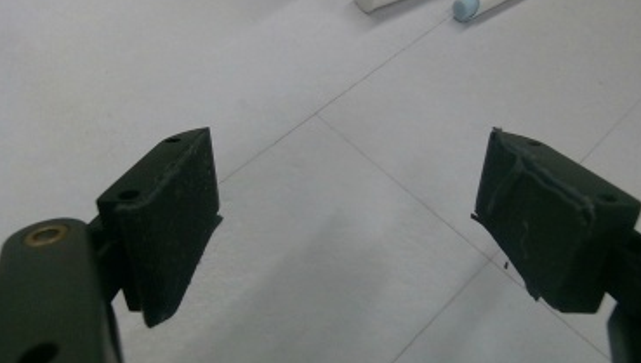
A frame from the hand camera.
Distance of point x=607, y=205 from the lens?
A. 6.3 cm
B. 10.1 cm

A

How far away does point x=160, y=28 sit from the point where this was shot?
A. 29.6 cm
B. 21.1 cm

B

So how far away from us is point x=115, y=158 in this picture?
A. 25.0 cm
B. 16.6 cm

B

